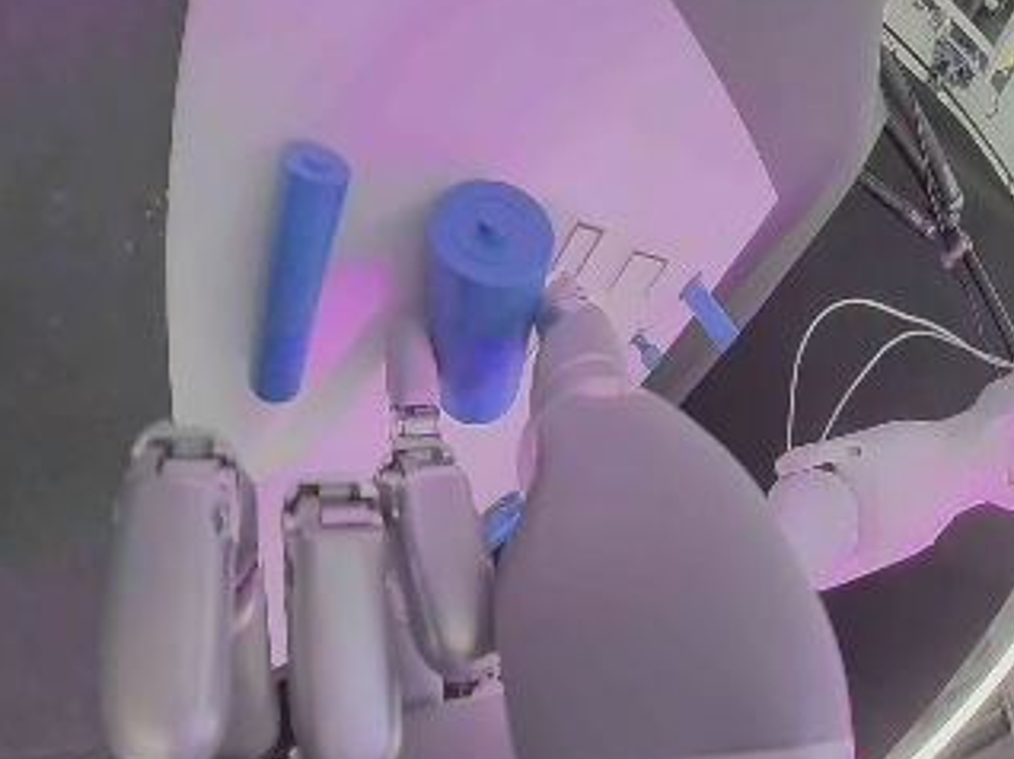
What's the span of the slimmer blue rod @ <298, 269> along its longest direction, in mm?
48 millimeters.
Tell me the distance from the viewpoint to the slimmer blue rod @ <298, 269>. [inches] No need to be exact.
3 inches.
